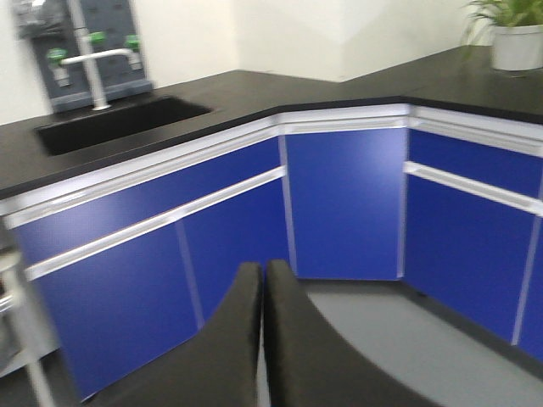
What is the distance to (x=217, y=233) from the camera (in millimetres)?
1316

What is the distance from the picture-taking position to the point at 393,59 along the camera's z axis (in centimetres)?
158.4

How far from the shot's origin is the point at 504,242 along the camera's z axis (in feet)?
3.662

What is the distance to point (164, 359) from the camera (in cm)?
140.5

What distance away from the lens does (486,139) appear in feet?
3.474

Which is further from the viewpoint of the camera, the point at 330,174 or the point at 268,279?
the point at 330,174

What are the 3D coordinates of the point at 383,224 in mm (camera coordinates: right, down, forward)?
(413, 135, 1412)

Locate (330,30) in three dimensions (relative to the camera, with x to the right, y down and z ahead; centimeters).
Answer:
(23.0, -51.2, 139.9)

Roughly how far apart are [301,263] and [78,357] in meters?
0.787

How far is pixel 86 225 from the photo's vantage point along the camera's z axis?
3.522 ft

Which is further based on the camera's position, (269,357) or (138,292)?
(138,292)

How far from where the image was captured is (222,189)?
4.202 feet

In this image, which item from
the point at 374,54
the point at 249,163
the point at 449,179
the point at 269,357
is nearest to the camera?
the point at 269,357

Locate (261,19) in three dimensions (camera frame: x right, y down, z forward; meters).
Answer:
(0.002, -0.656, 1.665)

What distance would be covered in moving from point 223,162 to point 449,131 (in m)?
0.637

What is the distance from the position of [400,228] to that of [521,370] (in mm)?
525

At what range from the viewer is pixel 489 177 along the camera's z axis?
3.568ft

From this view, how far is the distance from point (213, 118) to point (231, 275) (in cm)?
52.9

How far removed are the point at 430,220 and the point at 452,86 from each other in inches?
15.91

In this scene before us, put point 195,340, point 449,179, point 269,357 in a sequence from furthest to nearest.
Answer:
point 449,179, point 269,357, point 195,340

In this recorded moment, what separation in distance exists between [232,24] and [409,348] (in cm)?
147.9

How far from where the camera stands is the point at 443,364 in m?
1.275
